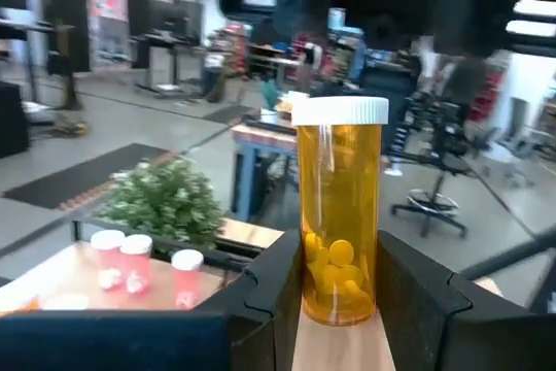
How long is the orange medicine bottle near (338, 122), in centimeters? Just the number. 6.2
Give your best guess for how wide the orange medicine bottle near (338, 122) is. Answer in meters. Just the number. 0.021
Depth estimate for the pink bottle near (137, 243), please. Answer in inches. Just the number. 13.6
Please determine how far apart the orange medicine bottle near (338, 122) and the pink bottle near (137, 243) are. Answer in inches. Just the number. 13.0
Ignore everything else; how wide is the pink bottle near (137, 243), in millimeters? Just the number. 27
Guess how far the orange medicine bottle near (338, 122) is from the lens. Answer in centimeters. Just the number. 8.5
